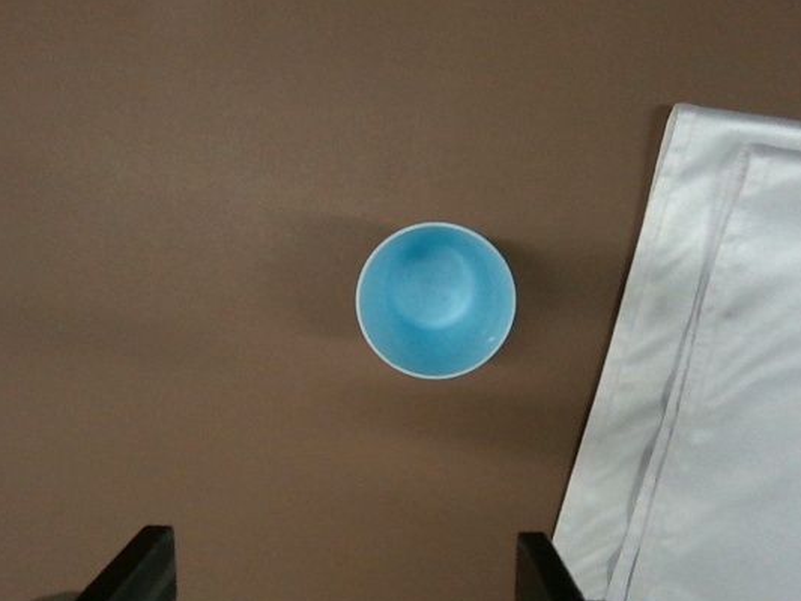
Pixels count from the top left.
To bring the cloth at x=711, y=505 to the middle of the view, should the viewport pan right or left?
right
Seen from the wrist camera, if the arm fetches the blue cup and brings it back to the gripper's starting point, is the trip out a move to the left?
no
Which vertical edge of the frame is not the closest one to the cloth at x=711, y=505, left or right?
left
